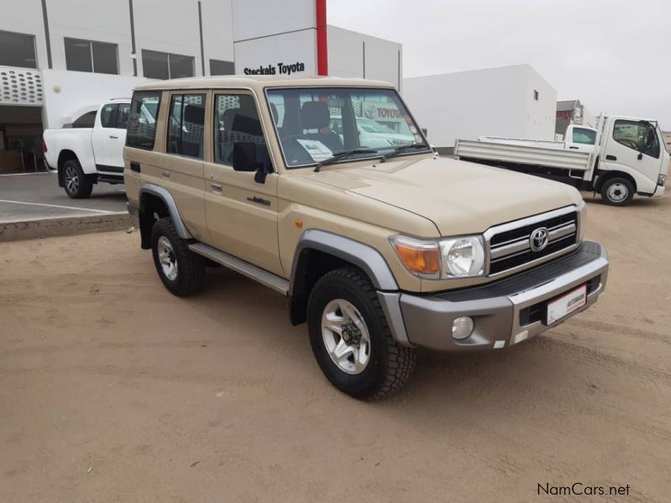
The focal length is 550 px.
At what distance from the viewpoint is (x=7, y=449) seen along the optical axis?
294 cm

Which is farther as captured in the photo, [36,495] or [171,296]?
[171,296]

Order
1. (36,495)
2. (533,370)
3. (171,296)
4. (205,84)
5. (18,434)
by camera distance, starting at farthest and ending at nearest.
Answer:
(171,296) > (205,84) > (533,370) > (18,434) > (36,495)

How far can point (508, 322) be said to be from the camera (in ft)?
9.38

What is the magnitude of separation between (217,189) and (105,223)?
15.0 ft

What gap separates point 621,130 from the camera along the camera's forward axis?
40.6ft

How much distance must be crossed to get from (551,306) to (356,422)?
4.25ft

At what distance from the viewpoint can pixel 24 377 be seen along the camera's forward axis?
147 inches

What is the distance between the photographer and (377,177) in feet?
11.7

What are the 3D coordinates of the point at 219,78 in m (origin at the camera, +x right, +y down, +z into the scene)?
(-0.94, -1.41, 4.44)

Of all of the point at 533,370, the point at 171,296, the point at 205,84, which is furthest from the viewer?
the point at 171,296

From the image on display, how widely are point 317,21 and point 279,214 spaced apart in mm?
5505

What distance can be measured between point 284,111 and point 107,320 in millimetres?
2454

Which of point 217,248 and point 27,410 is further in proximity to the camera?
point 217,248

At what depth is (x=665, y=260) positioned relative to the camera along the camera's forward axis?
7.07 meters

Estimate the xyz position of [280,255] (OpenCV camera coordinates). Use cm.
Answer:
(-38, 3, 378)

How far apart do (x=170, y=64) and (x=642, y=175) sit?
59.0 feet

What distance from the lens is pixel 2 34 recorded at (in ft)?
59.3

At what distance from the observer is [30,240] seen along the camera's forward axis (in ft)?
24.8

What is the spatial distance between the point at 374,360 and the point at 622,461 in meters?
1.37

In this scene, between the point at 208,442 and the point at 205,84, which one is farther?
the point at 205,84

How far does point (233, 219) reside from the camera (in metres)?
4.22

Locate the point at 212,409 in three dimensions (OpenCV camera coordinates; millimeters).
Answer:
(-750, 966, 3340)
